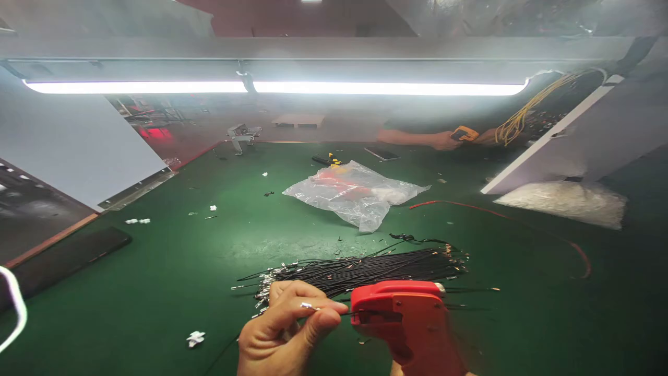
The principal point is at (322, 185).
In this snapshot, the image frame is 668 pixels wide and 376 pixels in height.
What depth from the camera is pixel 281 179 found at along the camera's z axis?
21.09 inches

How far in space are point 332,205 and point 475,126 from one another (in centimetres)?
77.2

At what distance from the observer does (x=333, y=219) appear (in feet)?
1.252

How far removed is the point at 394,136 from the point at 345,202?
0.652 metres

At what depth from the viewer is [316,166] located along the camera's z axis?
609 millimetres

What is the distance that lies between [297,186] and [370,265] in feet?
0.869

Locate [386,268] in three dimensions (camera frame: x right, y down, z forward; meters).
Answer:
(0.104, 0.178, 0.268)

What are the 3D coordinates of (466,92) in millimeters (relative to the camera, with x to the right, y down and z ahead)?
(169, -147, 194)

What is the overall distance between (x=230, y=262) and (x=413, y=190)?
438mm

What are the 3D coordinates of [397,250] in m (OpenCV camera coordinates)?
(0.141, 0.159, 0.309)

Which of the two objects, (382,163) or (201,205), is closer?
(201,205)

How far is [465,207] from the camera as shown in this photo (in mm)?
412

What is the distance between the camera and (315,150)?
739 mm

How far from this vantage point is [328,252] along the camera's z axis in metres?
0.304

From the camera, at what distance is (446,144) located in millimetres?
660

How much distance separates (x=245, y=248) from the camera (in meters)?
0.312

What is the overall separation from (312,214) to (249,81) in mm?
328

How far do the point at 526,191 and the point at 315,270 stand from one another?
1.837 ft

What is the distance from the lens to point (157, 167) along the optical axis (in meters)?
0.521
